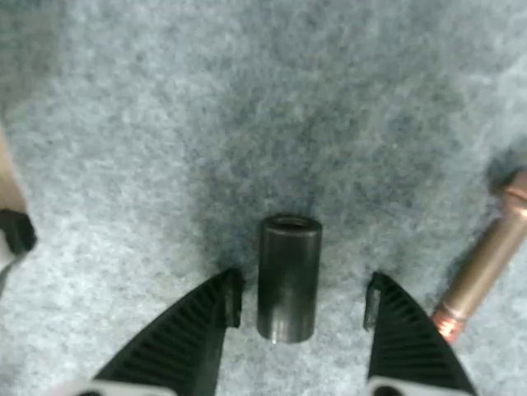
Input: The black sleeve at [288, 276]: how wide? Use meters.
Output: 0.020 m.
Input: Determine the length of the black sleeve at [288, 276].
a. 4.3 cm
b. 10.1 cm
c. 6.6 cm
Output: a
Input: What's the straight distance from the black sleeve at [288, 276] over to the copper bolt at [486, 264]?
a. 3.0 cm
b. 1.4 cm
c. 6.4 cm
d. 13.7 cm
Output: c
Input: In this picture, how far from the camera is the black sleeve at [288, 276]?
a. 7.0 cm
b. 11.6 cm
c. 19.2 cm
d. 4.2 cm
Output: b
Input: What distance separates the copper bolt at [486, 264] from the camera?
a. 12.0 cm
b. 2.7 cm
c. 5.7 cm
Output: a
